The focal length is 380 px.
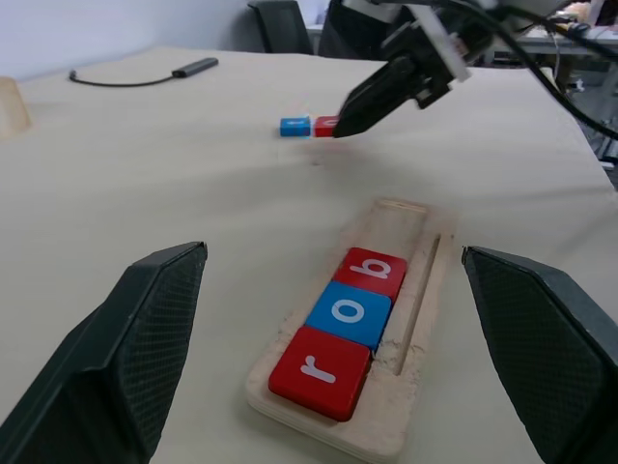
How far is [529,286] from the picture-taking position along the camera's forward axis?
2.87 inches

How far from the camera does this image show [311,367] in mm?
136

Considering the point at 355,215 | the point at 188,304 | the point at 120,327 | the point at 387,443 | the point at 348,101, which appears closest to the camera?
the point at 120,327

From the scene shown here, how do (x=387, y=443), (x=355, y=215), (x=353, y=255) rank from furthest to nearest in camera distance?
1. (x=355, y=215)
2. (x=353, y=255)
3. (x=387, y=443)

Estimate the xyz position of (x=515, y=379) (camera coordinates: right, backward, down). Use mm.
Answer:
(43, -78, 30)

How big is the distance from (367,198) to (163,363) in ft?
0.67

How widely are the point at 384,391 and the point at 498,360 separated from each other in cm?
5.6

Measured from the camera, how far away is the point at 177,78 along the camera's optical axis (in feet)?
1.90

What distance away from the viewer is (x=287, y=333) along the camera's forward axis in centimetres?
15.3

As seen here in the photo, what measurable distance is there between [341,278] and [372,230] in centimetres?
5.4

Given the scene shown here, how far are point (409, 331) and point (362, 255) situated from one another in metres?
0.05

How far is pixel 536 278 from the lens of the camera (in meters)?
0.07

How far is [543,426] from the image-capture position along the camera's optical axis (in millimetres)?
69

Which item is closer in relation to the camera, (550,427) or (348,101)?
(550,427)

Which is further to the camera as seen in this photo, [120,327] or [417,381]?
[417,381]

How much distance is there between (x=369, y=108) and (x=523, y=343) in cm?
24.3

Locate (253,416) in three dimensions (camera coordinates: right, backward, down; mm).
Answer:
(-20, -135, 65)

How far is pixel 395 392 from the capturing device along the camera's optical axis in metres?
0.13

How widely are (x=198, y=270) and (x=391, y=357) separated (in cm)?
8.5

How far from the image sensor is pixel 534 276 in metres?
0.07

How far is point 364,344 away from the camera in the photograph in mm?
145

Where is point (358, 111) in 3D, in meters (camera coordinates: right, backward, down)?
(0.038, -0.292, -0.094)
